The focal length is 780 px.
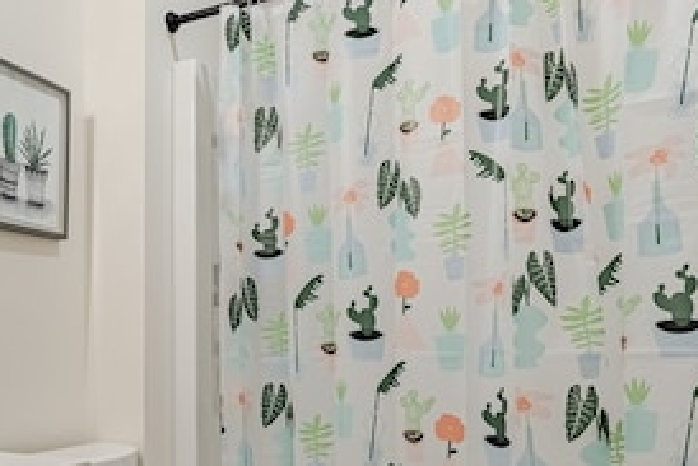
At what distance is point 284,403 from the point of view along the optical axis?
2057mm

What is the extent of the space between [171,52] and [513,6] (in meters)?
0.91

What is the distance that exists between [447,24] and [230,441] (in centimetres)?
119

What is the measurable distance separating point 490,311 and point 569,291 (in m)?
0.17

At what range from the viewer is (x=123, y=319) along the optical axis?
2055 millimetres

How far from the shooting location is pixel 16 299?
1.83 metres

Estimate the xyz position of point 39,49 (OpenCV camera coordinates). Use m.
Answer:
(-0.82, -0.49, 2.01)

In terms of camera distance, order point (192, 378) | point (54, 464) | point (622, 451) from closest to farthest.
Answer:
point (54, 464), point (622, 451), point (192, 378)

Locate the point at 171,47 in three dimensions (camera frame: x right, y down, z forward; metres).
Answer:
(-0.52, -0.53, 2.27)

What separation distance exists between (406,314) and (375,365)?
15 cm

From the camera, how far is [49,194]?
1.96 m

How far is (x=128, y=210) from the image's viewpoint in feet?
6.88

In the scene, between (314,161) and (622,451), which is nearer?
(622,451)

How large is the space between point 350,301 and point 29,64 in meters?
1.03

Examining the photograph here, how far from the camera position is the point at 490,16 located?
2.02m

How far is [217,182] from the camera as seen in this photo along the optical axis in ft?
7.37

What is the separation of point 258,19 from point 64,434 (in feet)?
4.11

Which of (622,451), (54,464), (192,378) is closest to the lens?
(54,464)

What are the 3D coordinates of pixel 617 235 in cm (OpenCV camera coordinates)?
(56, 2, 186)

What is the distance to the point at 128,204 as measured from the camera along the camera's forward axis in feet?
6.89

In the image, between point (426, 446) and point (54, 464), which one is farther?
point (426, 446)

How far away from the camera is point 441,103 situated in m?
2.02
